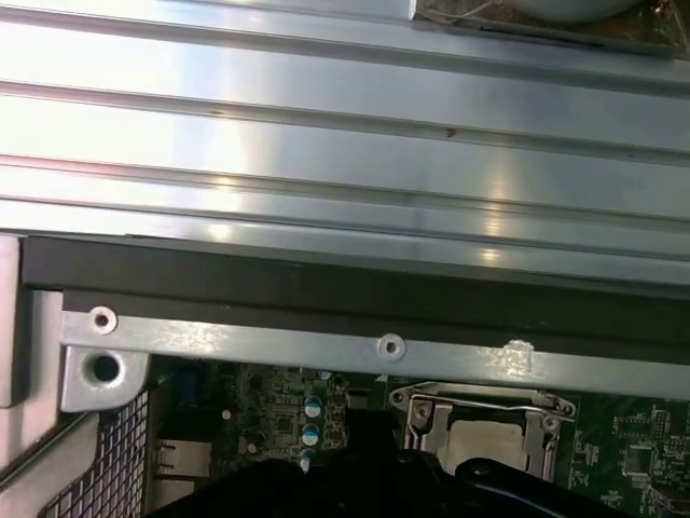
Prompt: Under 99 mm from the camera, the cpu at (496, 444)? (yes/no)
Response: no

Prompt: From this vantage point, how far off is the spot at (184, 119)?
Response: 239 mm

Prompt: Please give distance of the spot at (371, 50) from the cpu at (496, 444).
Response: 230 mm

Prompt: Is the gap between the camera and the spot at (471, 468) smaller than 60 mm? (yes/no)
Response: no

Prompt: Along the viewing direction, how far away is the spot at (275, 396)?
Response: 227 mm

